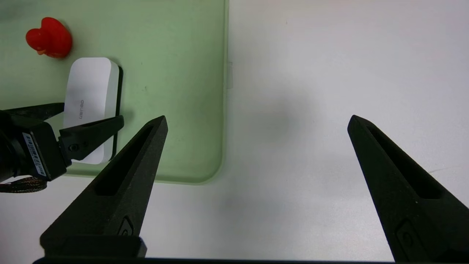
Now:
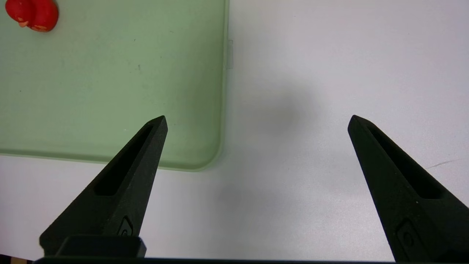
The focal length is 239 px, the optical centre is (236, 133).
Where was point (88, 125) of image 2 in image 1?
hidden
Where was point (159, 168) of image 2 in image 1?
[165, 182]
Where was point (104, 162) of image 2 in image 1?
hidden
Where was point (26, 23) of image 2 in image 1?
[44, 51]
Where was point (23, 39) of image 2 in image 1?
[39, 65]
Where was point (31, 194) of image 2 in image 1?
[43, 209]
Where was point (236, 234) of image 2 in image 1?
[239, 245]
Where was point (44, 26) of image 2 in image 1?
[59, 53]
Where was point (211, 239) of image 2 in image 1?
[216, 250]
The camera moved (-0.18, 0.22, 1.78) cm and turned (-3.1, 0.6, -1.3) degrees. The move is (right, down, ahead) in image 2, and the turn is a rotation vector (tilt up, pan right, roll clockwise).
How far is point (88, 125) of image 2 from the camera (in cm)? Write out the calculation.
Same point in image 1: hidden, so can't triangulate
Depth by eye: about 29.3 cm
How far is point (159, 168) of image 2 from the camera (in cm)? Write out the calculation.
Same point in image 1: (165, 182)
Lens distortion: small
With the camera's turn undone = (165, 182) rotated by (3.1, -0.6, 1.3) degrees = (162, 167)
Parallax in x = 162 - 159 = 3 px, too small to triangulate
Depth by eye: about 26.8 cm
